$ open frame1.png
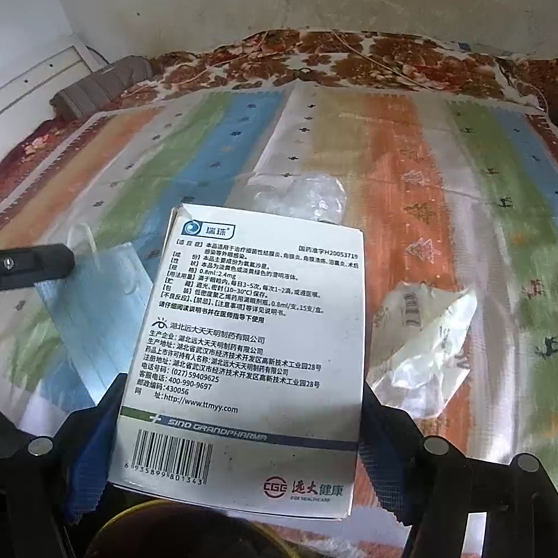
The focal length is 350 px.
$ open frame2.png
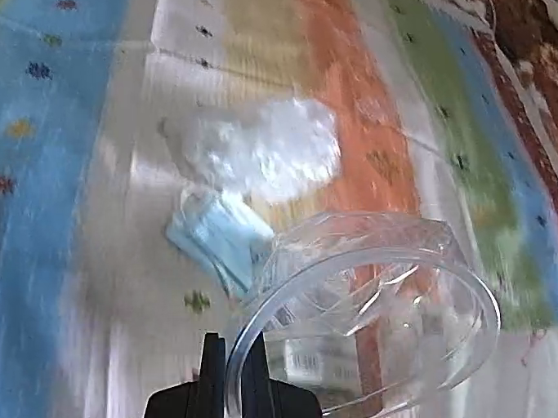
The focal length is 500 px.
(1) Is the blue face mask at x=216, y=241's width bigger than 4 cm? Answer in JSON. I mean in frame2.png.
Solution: {"value": true}
